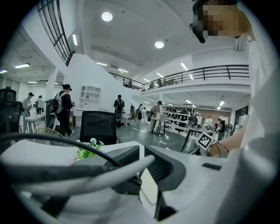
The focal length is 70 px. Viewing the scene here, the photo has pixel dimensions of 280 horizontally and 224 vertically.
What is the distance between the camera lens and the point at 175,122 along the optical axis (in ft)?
13.97

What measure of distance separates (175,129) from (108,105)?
13.871 ft

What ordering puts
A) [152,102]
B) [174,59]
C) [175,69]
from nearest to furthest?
[174,59]
[175,69]
[152,102]

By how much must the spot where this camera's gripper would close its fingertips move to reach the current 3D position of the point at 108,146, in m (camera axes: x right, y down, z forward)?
(-0.285, 0.242, 0.384)

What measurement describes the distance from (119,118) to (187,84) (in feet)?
12.78

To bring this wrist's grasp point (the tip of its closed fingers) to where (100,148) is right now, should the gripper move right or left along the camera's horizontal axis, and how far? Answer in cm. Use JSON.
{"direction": "left", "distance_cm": 33.0}

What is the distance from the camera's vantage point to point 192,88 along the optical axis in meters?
2.73

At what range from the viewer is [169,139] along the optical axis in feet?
8.69

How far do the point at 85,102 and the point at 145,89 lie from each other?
525.8 centimetres

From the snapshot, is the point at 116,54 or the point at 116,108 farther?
the point at 116,54

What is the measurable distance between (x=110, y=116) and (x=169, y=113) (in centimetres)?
440.2

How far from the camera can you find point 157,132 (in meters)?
2.95

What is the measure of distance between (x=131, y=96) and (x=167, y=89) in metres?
2.37

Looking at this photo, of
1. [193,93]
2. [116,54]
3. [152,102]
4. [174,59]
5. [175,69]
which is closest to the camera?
[193,93]

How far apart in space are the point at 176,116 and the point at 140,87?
4567 mm

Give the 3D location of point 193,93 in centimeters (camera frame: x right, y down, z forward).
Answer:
(289.2, -106.6, 294.5)

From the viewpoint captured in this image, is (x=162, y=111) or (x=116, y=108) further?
(x=162, y=111)

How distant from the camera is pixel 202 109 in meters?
5.27

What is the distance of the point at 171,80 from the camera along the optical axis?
3.96m

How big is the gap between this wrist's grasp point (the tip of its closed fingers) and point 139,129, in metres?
3.62

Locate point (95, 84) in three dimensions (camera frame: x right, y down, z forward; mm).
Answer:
(-2290, -1426, 2779)

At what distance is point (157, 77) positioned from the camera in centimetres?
760.1

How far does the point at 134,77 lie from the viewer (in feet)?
25.68

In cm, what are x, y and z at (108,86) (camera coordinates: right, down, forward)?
(-174.5, -140.9, 320.5)

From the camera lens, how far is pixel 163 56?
4043 millimetres

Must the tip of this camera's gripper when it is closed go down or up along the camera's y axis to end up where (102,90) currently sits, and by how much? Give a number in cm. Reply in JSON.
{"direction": "up", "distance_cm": 120.0}
